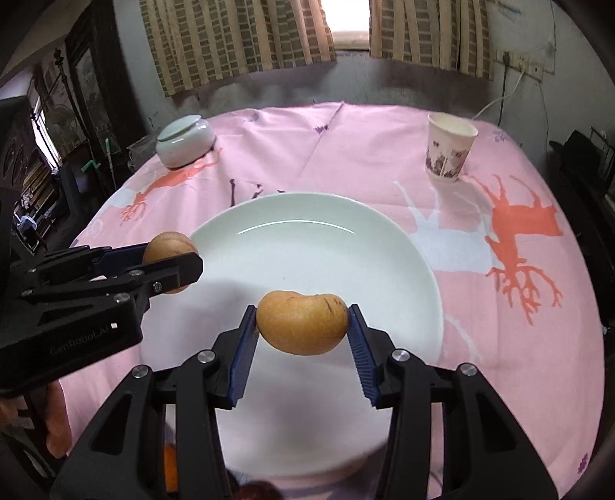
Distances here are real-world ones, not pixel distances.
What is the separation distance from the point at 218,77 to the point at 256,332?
4.025 feet

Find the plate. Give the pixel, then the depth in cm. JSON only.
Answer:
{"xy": [315, 246], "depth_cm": 23.3}

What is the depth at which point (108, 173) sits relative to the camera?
120.8 centimetres

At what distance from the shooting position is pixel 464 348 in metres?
0.148

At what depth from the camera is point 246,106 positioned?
1005 mm

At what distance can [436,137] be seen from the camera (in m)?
0.242

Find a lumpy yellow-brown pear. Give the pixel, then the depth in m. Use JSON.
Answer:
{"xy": [302, 323], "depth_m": 0.098}

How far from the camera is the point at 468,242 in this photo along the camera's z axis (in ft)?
0.680

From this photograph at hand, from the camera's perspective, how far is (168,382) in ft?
0.205

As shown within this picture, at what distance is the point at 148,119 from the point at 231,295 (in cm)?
168.2

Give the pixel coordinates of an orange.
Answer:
[171, 473]

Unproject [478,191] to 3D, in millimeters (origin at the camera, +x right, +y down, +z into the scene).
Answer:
(237, -82, 251)

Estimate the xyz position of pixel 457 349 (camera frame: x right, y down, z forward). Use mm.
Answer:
(123, 79, 150)

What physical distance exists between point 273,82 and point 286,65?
171 millimetres

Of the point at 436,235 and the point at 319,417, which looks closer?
the point at 319,417

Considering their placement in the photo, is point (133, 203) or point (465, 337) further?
point (133, 203)

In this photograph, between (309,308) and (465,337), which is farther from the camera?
(465,337)

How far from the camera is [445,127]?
250 millimetres

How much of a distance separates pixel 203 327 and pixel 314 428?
0.431 ft

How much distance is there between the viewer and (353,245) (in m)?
0.222
